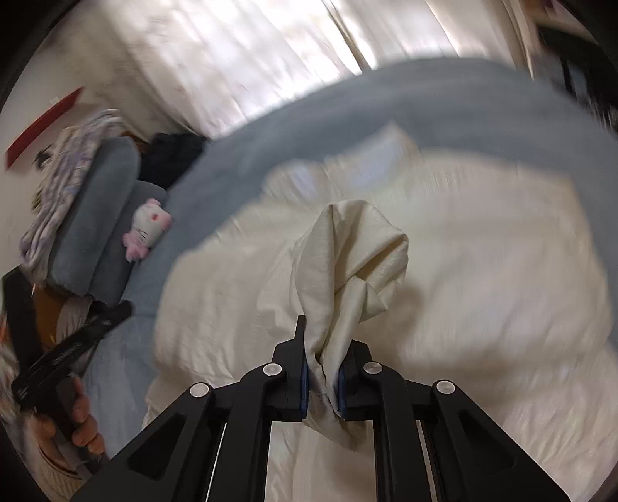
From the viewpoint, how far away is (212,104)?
4.055 feet

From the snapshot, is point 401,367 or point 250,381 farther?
point 401,367

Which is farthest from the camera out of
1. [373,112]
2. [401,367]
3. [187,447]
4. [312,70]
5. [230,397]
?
[312,70]

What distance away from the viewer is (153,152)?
1.19 meters

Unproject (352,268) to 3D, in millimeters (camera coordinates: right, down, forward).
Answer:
(17, 4, 102)

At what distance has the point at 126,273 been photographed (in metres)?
0.79

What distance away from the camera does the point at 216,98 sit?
1.21 metres

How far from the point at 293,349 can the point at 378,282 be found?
0.153ft

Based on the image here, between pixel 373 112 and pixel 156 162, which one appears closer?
pixel 373 112

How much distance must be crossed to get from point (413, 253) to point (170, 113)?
1.84 meters

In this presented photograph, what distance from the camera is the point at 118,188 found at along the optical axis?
29.93 inches

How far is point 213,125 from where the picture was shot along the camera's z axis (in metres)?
1.36

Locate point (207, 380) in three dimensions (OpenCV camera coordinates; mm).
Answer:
(-124, 142, 236)

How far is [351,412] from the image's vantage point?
69 mm

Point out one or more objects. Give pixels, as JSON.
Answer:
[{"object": "jacket", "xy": [483, 278]}]

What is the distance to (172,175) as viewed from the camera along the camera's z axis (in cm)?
119.9

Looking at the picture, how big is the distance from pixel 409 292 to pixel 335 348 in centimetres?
15.1

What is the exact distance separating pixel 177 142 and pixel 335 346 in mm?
1608
